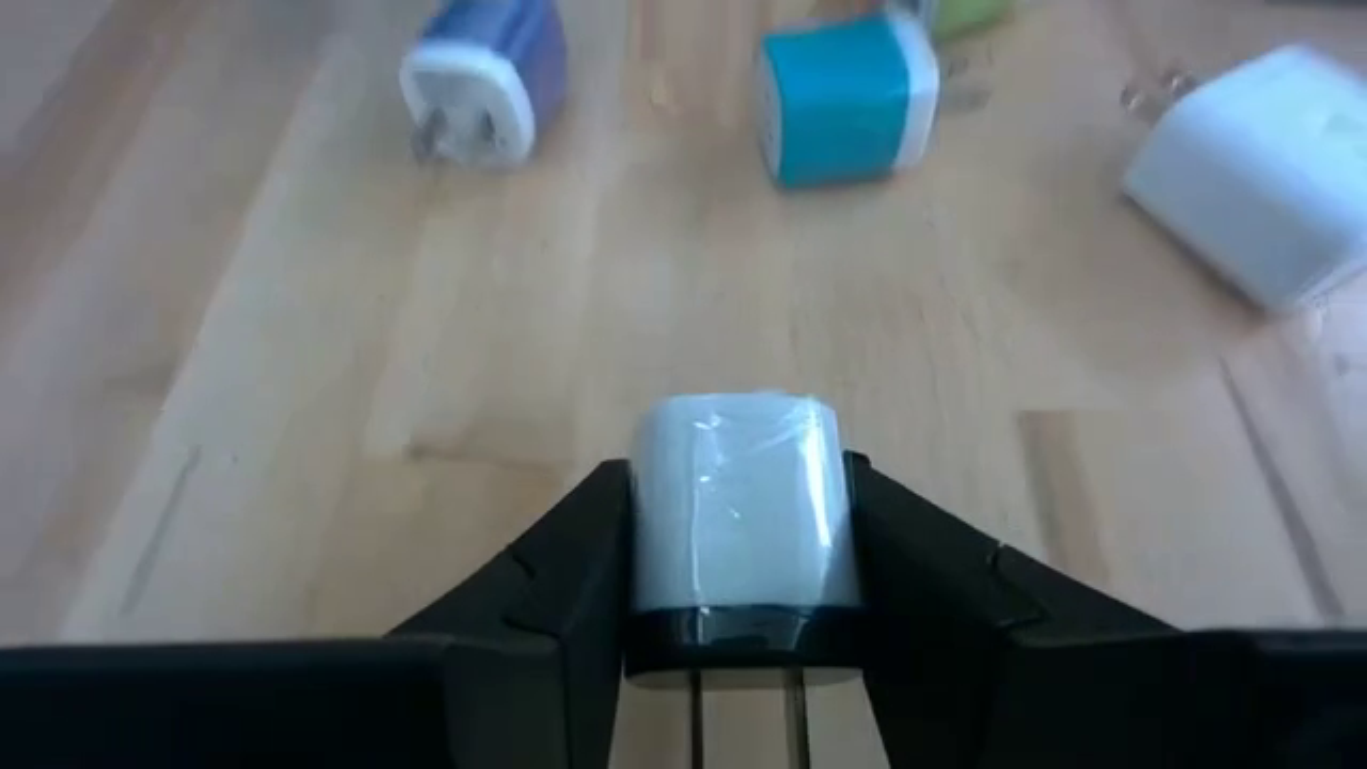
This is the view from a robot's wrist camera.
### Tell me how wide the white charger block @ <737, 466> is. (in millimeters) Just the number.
28

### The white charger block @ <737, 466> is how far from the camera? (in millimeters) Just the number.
87

